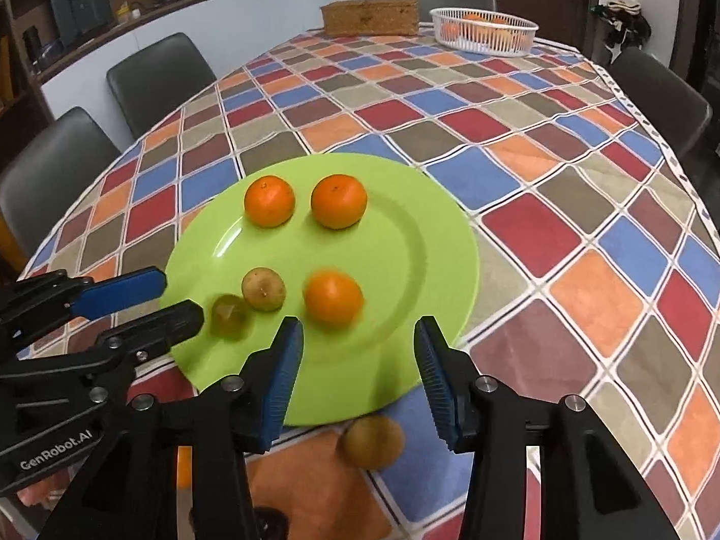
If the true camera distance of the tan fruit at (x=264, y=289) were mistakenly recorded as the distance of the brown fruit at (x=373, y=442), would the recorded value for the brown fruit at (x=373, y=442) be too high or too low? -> Too high.
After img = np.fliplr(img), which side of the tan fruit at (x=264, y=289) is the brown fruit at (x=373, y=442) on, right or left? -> Left.
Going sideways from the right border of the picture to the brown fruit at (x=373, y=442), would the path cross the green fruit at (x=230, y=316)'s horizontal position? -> No.
